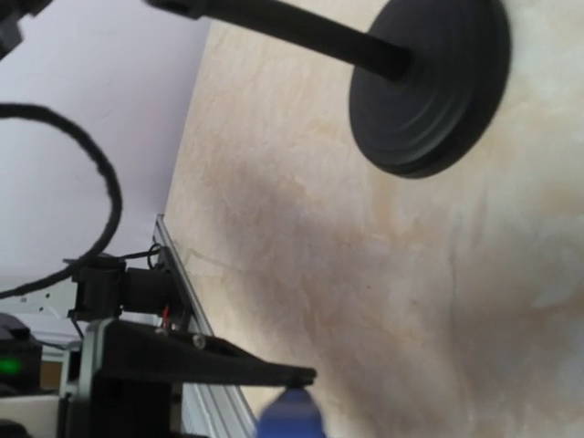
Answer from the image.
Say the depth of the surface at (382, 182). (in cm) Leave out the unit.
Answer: 26.6
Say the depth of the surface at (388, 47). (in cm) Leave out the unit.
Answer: 22.0
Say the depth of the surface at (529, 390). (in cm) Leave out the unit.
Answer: 16.2
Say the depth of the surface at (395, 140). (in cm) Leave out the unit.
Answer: 23.3
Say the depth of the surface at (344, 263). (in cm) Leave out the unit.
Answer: 28.8
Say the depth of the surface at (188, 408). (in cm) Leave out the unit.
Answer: 51.4
